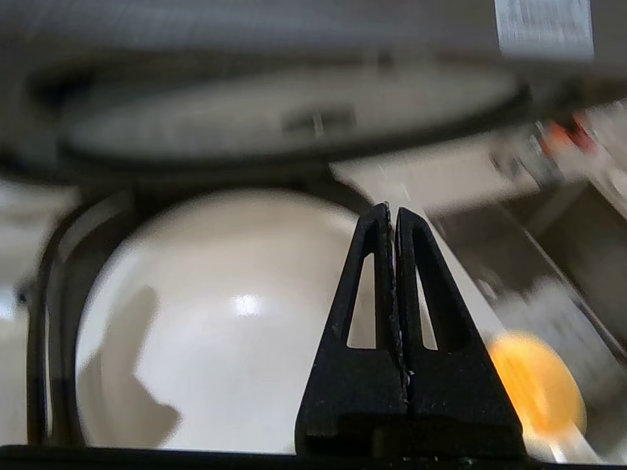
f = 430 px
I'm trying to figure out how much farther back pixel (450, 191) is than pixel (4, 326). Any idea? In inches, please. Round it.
14 in
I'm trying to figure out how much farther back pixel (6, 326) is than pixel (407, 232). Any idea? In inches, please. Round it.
11 in
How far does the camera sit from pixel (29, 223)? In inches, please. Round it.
16 in
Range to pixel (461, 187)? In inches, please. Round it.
30 in
